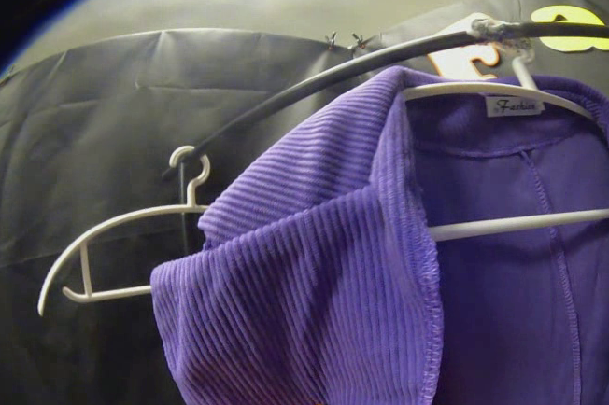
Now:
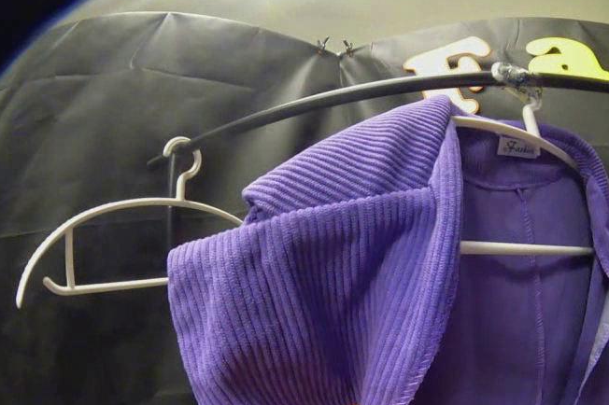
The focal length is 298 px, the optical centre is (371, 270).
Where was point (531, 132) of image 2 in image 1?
[526, 86]
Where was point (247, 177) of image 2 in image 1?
hidden
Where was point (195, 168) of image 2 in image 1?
[205, 174]
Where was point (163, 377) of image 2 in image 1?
hidden
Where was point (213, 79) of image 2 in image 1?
[224, 88]
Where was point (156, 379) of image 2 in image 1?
hidden
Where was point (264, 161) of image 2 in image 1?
hidden
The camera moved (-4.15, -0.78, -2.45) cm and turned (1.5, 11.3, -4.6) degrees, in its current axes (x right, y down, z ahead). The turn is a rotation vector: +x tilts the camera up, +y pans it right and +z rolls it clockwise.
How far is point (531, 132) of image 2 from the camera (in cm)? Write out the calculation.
In image 1: (526, 86)
Lens distortion: too large to triangulate
Depth ≈ 18.0 cm
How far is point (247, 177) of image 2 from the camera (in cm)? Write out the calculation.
In image 1: hidden, so can't triangulate
Depth ≈ 58.6 cm
